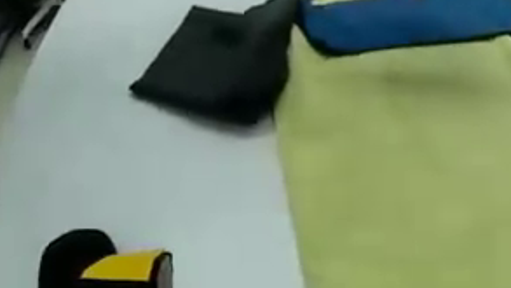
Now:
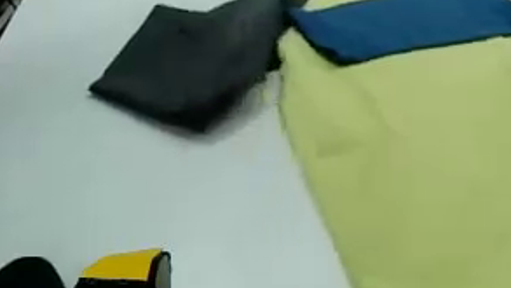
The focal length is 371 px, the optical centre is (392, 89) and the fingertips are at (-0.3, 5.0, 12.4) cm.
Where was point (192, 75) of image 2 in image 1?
[226, 72]
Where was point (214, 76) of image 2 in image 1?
[246, 72]
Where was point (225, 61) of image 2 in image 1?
[256, 58]
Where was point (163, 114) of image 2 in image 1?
[200, 109]
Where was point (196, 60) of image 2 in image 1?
[229, 57]
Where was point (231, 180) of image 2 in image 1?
[264, 171]
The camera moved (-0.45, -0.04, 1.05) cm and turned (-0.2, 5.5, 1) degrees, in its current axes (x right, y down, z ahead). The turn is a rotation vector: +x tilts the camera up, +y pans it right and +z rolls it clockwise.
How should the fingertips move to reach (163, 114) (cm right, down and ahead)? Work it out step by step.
Match in image 1: (200, 109)
Lens distortion: too large to triangulate
Estimated depth ~ 22.9 cm
Right of the camera ~ -16.4 cm
Down from the camera ~ 1.8 cm
From the fingertips = (right, down, depth) - fingertips = (-16.4, 1.8, 22.9) - (-0.3, 5.0, 12.4) = (-16.1, -3.2, 10.5) cm
If I closed now, would that point be between the fingertips? no
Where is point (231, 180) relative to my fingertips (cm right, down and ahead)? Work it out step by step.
Match in image 1: (264, 171)
Lens distortion: too large to triangulate
Estimated depth ~ 21.5 cm
Right of the camera ~ -10.3 cm
Down from the camera ~ 5.8 cm
From the fingertips = (right, down, depth) - fingertips = (-10.3, 5.8, 21.5) - (-0.3, 5.0, 12.4) = (-10.0, 0.8, 9.1) cm
If I closed now, would that point be between the fingertips? no
